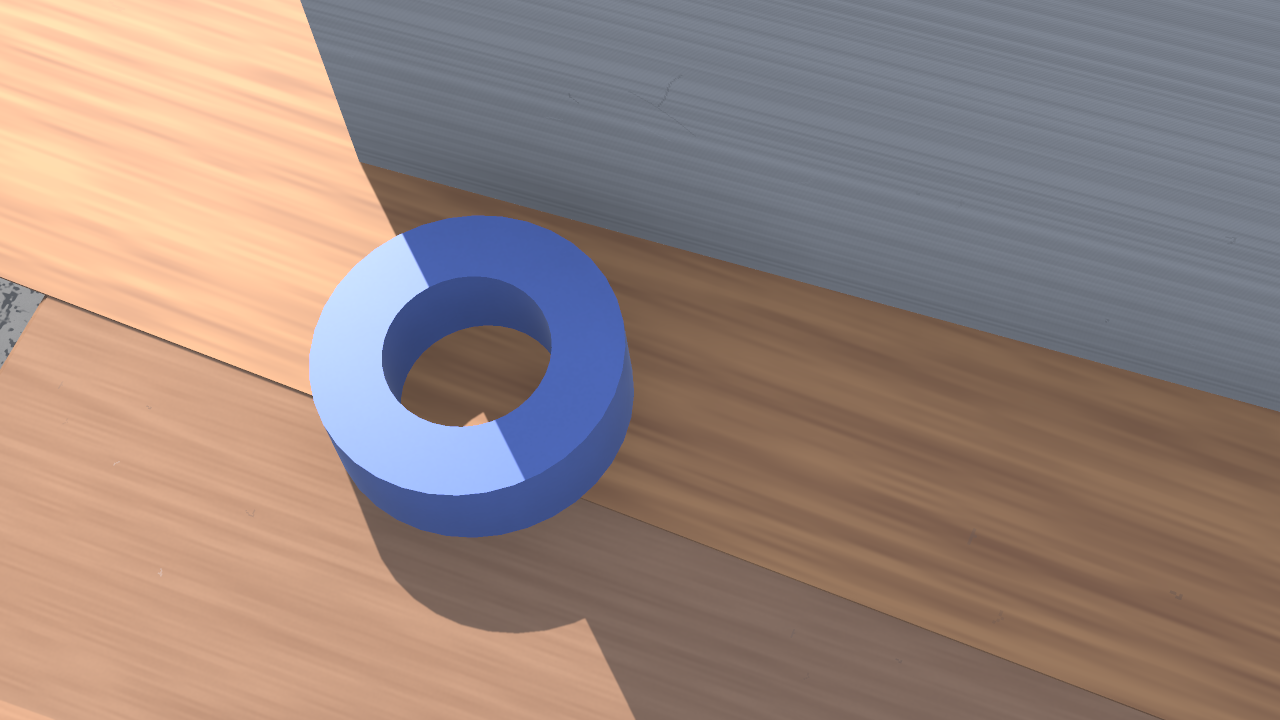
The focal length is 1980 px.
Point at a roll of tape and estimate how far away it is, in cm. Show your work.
Location: (440, 302)
Edges: (411, 230), (541, 521)
Size in pixels = √((541 − 411)² + (521 − 230)²) = 319 px
True size ≈ 6.2 cm
Distance = focal length × true size / size in pixels = 1980 × 6.2 / 319 = 38.5 cm
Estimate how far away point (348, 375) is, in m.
0.37
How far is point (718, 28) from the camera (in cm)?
33.0
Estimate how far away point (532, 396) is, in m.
0.36
